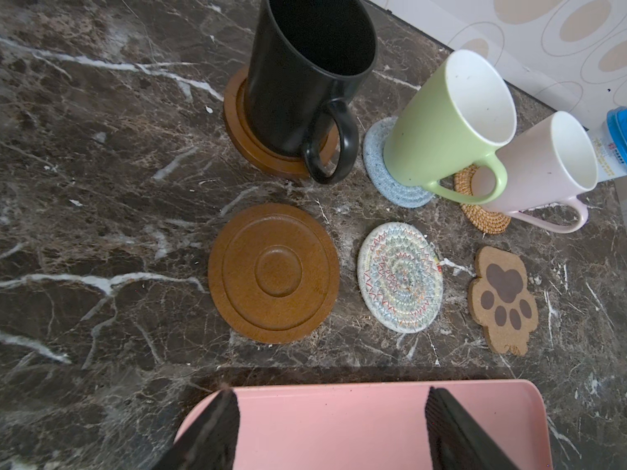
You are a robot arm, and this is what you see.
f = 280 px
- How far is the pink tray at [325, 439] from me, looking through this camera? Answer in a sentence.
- From the look of it, the pink tray at [325, 439] is 22.4 centimetres from the camera.
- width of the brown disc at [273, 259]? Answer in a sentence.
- Width-wise, the brown disc at [273, 259] comes in at 10.7 centimetres.
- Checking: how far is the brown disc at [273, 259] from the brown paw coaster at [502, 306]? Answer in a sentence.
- Taking depth into account, the brown disc at [273, 259] and the brown paw coaster at [502, 306] are 28.3 centimetres apart.
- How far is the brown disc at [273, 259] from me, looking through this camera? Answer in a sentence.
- The camera sees the brown disc at [273, 259] at a depth of 23.4 centimetres.
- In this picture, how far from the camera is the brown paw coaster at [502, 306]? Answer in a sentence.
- Measured from the camera, the brown paw coaster at [502, 306] is 33.9 centimetres away.
